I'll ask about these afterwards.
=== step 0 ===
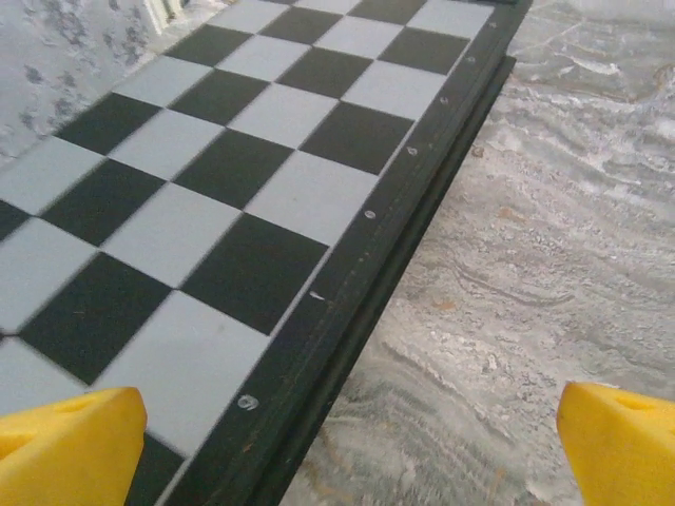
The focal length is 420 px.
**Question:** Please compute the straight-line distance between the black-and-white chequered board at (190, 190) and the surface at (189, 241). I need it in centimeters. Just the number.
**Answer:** 3

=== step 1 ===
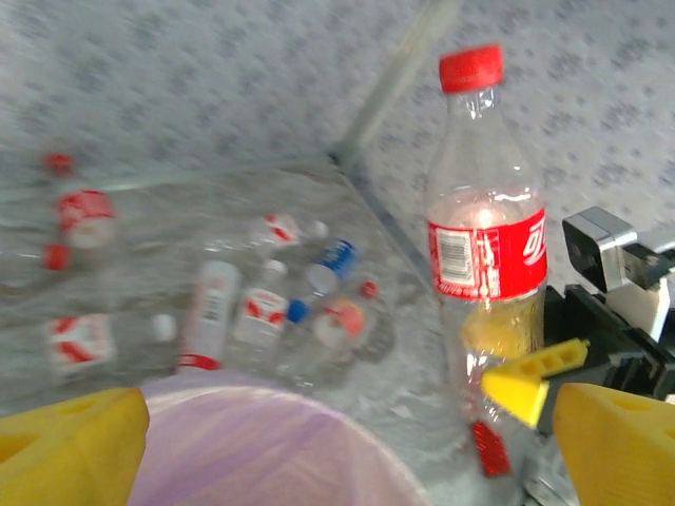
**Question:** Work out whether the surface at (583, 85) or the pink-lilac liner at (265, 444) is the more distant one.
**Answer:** surface at (583, 85)

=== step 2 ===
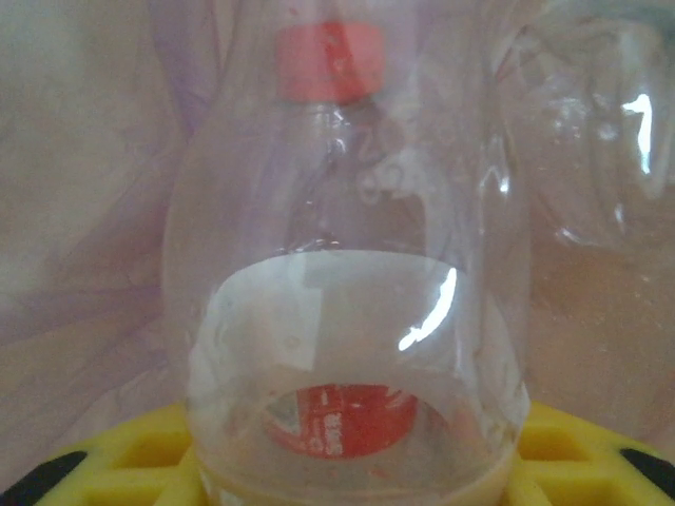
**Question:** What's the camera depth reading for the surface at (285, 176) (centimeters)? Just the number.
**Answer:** 25

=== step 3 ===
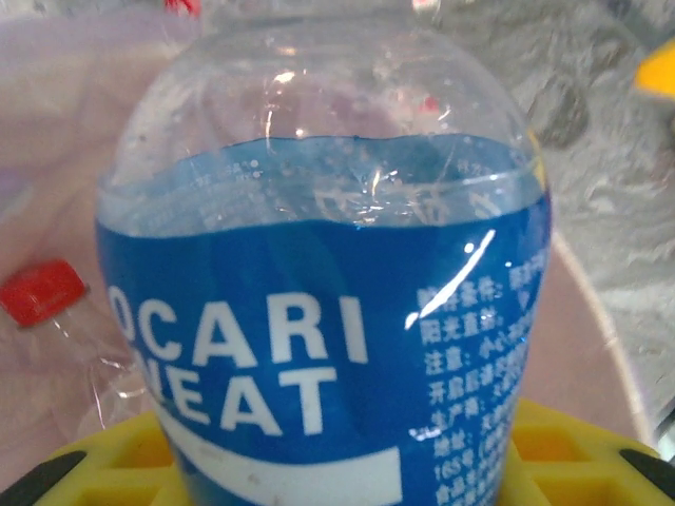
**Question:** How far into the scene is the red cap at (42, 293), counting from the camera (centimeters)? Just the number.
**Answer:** 19

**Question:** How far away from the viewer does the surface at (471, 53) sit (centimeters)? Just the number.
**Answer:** 54

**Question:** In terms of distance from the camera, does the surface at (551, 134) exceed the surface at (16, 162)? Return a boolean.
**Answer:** True

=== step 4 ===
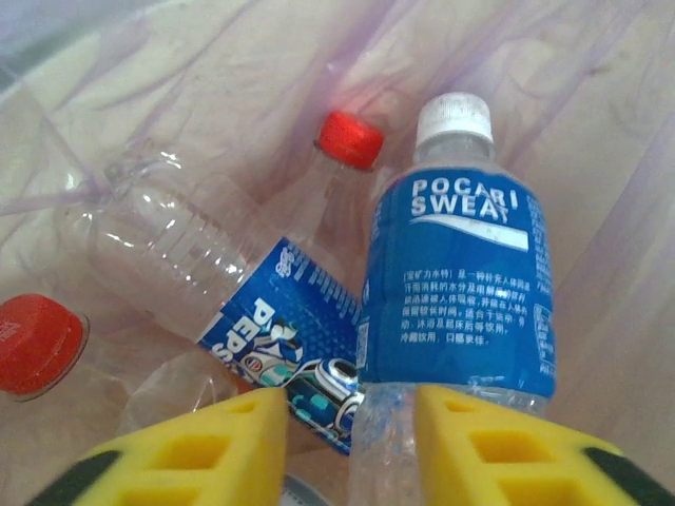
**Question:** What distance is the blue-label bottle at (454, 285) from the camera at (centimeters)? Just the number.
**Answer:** 12

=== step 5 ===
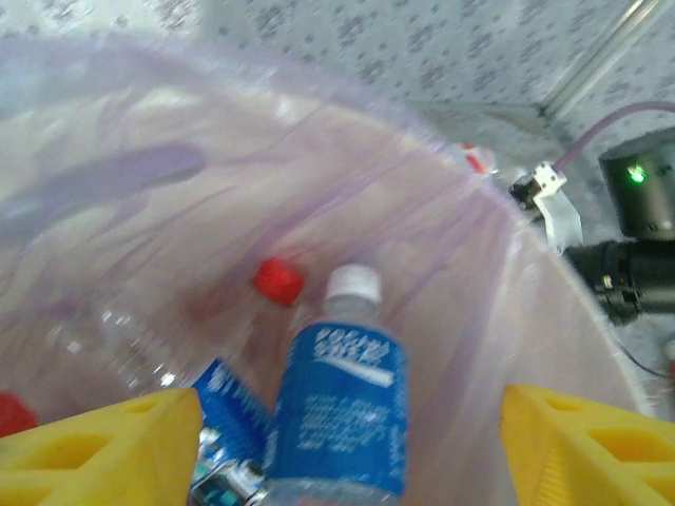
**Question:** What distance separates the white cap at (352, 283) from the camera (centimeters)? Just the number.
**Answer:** 23

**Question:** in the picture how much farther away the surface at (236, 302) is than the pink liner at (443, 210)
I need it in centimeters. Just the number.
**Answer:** 7

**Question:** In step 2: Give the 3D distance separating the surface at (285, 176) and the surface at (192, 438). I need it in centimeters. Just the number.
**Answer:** 19

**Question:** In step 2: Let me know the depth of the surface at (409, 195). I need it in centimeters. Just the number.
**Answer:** 25

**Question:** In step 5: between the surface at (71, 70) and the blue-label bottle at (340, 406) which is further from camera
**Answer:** blue-label bottle at (340, 406)

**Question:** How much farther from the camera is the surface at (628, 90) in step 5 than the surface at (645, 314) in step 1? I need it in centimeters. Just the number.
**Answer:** 48

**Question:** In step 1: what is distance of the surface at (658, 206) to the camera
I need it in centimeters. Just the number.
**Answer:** 61

